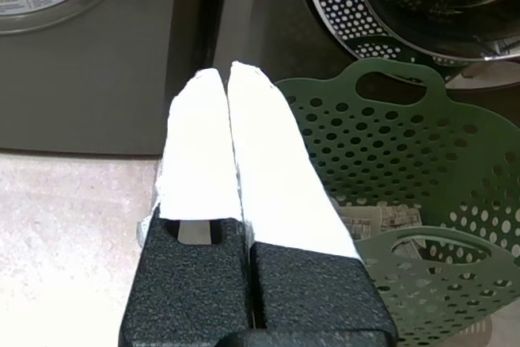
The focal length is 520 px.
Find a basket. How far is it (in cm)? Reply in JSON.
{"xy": [434, 189], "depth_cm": 87.8}
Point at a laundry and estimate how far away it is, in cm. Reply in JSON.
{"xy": [370, 221], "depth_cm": 88.6}
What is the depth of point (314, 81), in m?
0.766
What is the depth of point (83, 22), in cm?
79.5
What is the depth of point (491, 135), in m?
0.772
